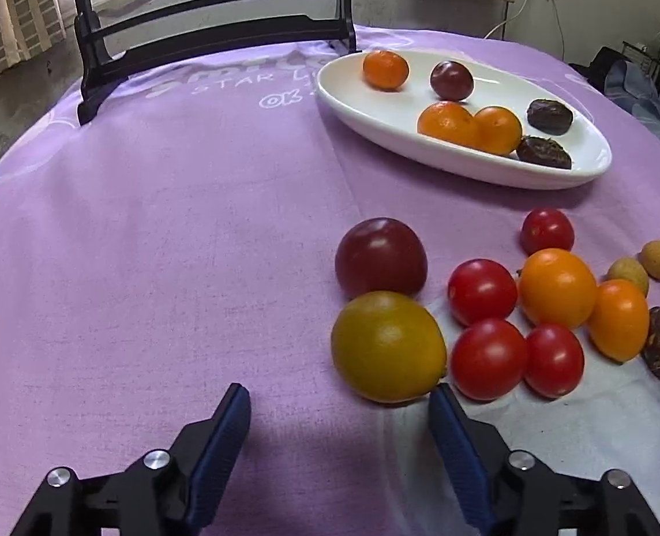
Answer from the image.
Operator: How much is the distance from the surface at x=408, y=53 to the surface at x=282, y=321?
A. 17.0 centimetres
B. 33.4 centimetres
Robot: B.
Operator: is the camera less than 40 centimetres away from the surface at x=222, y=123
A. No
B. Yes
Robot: B.
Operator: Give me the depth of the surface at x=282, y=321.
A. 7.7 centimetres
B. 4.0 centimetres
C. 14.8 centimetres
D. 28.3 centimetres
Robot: C.
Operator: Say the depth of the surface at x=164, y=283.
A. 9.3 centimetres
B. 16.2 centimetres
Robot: B.
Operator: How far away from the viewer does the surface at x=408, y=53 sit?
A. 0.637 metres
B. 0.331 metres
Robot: B.
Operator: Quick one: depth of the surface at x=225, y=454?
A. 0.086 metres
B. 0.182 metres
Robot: A.
